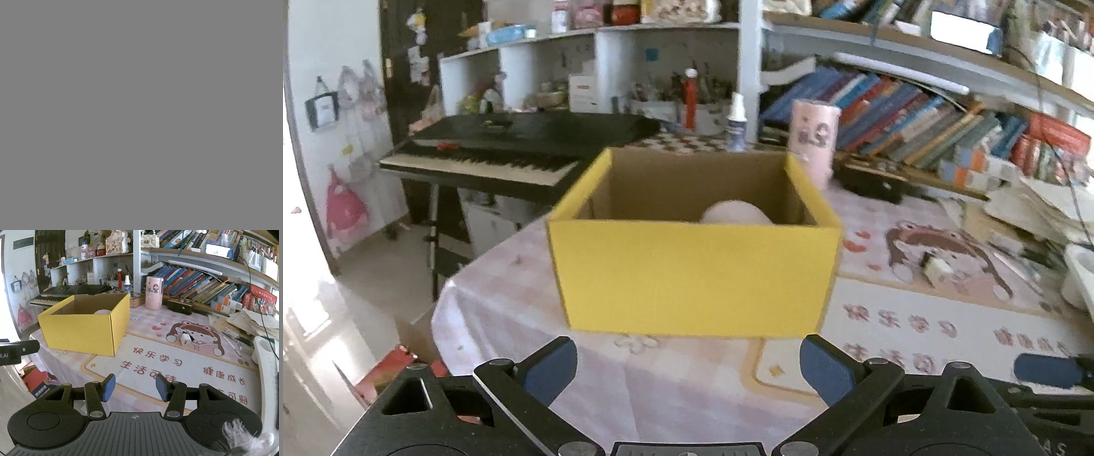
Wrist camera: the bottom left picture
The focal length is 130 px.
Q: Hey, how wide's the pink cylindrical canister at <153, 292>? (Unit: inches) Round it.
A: 3 in
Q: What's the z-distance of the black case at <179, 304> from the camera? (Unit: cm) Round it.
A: 59 cm
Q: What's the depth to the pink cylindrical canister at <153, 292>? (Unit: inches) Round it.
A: 23 in
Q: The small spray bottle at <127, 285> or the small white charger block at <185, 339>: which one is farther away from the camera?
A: the small spray bottle
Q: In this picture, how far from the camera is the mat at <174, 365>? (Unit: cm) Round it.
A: 31 cm
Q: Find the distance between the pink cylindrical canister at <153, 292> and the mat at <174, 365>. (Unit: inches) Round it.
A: 16 in
